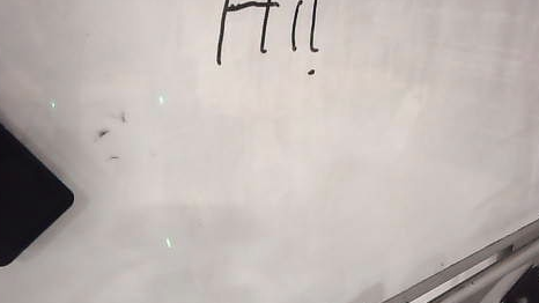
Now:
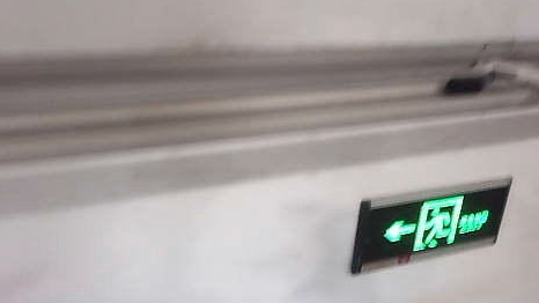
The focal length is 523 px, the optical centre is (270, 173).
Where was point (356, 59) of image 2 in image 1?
out of view
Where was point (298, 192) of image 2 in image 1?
out of view
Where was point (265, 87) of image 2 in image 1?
out of view
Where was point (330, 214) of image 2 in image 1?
out of view
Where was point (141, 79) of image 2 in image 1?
out of view
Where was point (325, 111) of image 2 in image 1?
out of view
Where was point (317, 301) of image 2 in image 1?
out of view
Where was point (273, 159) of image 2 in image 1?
out of view
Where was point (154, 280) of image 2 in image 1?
out of view
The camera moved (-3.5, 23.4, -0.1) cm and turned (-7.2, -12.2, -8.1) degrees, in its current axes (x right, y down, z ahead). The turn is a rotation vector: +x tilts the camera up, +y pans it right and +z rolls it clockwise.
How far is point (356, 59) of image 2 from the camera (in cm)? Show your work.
Match in image 1: out of view, so can't triangulate
Depth by eye ~ 44.9 cm
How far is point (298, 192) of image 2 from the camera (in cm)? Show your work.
Match in image 1: out of view, so can't triangulate
Depth by eye ~ 52.5 cm
